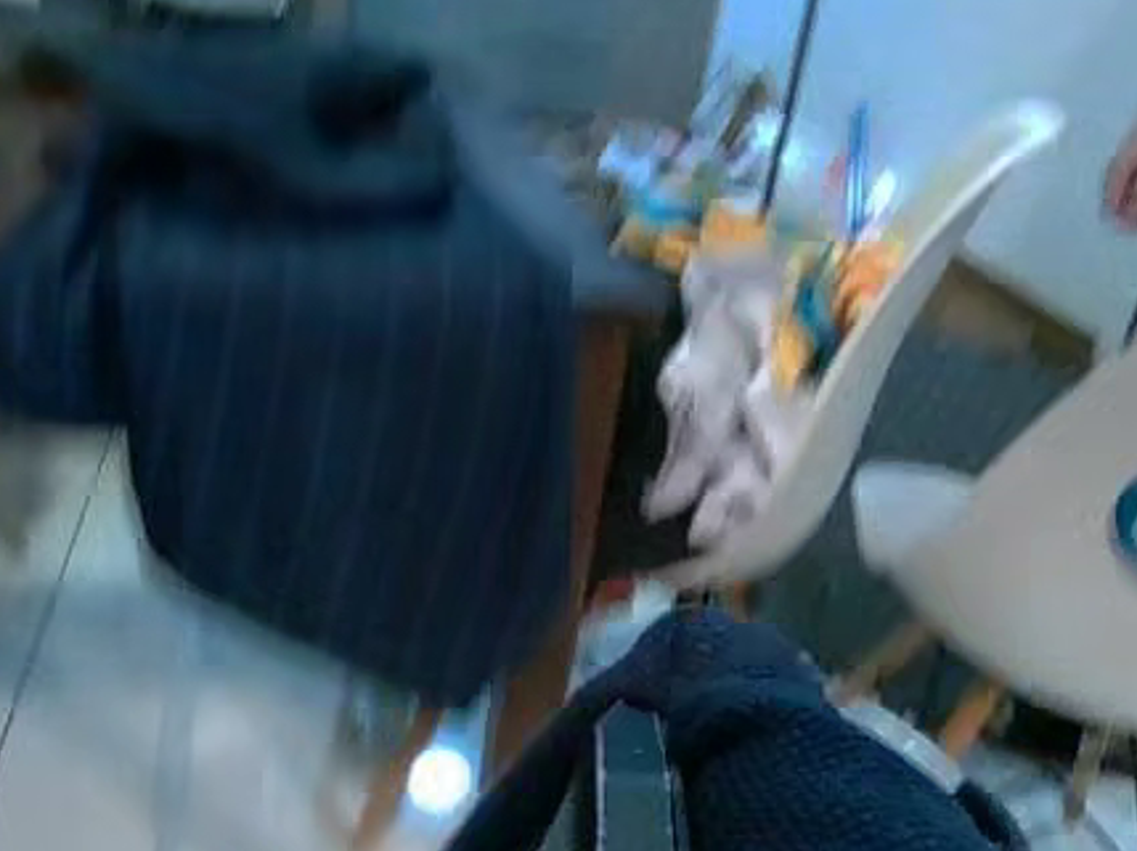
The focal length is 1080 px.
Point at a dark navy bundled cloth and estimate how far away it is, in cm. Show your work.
Location: (269, 282)
Endpoints: (12, 234), (570, 435)
Size in pixels = sqrt((570 - 12)^2 + (435 - 234)^2) = 593 px
Physical size: about 26.6 cm
Depth = focal length * physical size / size in pixels = 1080 * 26.6 / 593 = 48.4 cm
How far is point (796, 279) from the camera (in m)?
0.825
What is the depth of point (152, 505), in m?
0.528
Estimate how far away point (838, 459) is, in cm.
85.1
